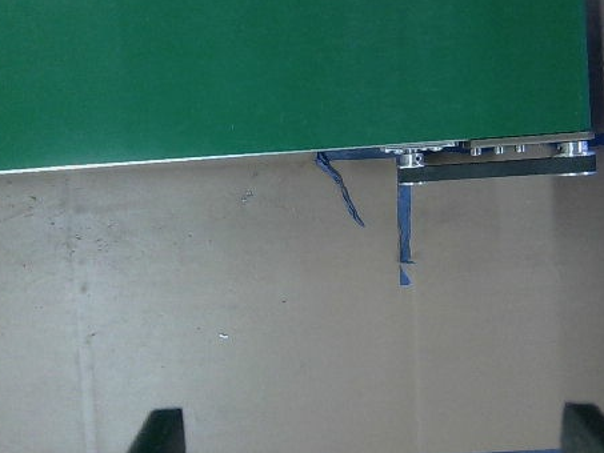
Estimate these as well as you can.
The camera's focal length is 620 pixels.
farther-by the surface at 386,452 vs the surface at 272,25: 0.098 m
Distance (the surface at 183,296, the surface at 386,452): 0.195 m
the surface at 183,296 camera distance: 0.475 m
the surface at 108,161 or the surface at 458,391 farther away: the surface at 458,391
camera depth of the surface at 484,228: 0.460 m
